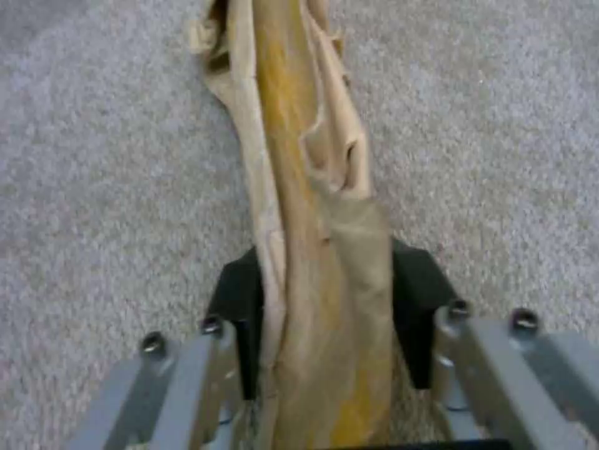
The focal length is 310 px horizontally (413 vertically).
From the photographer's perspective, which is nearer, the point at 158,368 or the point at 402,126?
the point at 158,368

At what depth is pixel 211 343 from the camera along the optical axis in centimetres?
7.2

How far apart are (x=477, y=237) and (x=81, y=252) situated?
16.9 cm

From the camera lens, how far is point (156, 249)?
0.131m

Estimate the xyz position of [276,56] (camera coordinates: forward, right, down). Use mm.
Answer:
(109, -8, -44)

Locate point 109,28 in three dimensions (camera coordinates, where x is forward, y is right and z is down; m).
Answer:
(0.170, -0.106, -0.081)

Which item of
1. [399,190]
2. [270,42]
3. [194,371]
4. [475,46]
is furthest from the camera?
[475,46]

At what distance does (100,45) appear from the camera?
16.6 centimetres

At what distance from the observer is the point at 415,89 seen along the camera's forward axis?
161mm

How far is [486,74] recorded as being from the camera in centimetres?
16.6

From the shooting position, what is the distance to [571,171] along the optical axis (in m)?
0.145

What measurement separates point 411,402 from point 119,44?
0.194 m

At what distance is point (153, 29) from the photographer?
0.171 metres

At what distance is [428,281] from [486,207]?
0.223 feet

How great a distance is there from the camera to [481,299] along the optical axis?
12.2 centimetres

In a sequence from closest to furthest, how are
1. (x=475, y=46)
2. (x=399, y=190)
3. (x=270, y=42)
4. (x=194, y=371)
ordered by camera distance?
1. (x=194, y=371)
2. (x=270, y=42)
3. (x=399, y=190)
4. (x=475, y=46)

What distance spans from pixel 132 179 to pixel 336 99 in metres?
0.099

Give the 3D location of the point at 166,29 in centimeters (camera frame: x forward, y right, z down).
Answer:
(17.1, -7.5, -8.1)

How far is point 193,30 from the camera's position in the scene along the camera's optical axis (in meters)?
0.138

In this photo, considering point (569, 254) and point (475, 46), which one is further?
point (475, 46)

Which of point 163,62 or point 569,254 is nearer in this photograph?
point 569,254

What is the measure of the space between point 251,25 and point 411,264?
84 millimetres

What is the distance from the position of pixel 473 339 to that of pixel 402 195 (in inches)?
2.90
